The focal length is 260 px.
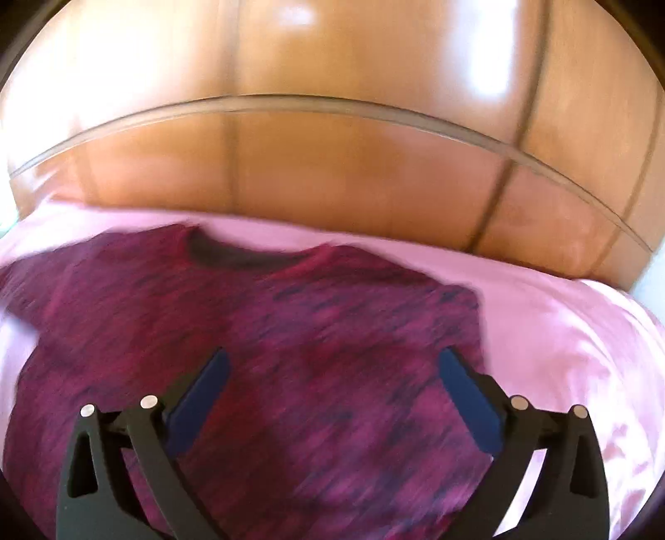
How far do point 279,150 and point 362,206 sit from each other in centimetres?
16.0

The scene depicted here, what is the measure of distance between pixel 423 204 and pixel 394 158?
0.294 ft

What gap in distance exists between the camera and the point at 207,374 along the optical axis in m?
0.089

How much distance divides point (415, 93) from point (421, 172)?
0.125 m

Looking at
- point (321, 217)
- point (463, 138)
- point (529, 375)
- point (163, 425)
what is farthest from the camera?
point (321, 217)

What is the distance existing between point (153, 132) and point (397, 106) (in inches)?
16.83

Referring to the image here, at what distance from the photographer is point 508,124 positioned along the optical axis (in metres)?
0.262

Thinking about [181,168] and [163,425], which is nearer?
[163,425]

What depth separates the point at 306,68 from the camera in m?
0.267

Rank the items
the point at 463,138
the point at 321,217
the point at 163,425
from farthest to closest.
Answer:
the point at 321,217, the point at 463,138, the point at 163,425

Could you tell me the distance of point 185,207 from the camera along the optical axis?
1.418ft

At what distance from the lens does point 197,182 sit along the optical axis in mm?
401

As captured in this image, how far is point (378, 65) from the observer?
0.253m

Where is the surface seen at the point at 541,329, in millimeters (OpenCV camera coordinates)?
(267, 61, 231)

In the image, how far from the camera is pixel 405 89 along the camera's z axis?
0.272 metres

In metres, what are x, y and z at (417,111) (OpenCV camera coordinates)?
(0.129, -0.241, 0.290)

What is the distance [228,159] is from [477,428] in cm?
45.0

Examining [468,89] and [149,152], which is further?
[149,152]

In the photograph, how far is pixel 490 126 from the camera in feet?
0.901

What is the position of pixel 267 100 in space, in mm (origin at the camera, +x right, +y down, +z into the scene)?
(-90, -266, 304)

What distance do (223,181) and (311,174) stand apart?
15.8 centimetres

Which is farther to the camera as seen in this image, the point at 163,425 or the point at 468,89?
the point at 468,89

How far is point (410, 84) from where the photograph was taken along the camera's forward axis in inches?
10.47
